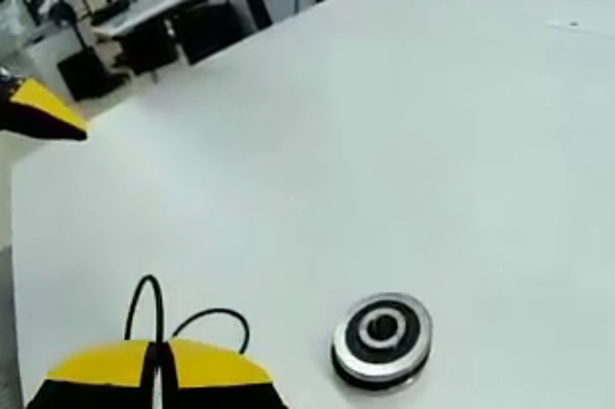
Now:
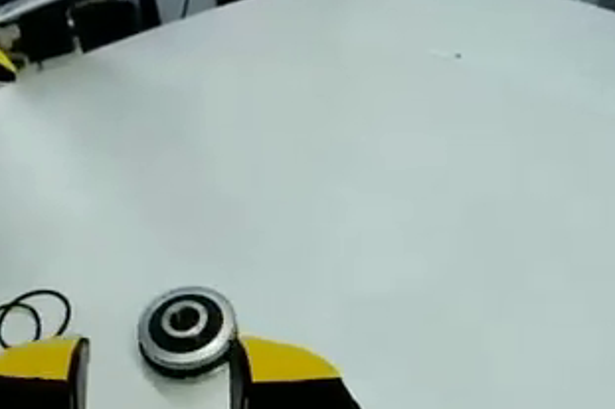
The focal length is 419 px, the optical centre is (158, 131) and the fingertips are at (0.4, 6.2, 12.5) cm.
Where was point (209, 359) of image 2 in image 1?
[408, 369]
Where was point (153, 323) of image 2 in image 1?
[349, 333]
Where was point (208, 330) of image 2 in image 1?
[407, 339]
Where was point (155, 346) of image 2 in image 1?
[352, 359]
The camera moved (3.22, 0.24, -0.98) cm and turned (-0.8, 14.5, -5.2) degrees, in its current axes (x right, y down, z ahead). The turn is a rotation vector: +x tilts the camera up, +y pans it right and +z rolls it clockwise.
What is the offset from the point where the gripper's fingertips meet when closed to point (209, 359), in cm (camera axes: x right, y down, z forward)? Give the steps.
In image 1: (408, 369)
Lens distortion: too large to triangulate
Depth by eye ~ 14.5 cm
Right of the camera ~ 2.0 cm
Down from the camera ~ 8.9 cm
From the fingertips = (right, down, depth) - fingertips = (2.0, 8.9, 14.5) - (0.4, 6.2, 12.5) = (1.6, 2.7, 2.0) cm
Between the fingers? no
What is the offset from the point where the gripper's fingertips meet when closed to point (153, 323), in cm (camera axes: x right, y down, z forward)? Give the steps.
In image 1: (349, 333)
Lens distortion: too large to triangulate
Depth by eye ~ 16.3 cm
Right of the camera ~ -0.2 cm
Down from the camera ~ 8.1 cm
From the fingertips = (right, down, depth) - fingertips = (-0.2, 8.1, 16.3) - (0.4, 6.2, 12.5) = (-0.6, 1.9, 3.8) cm
Between the fingers? no
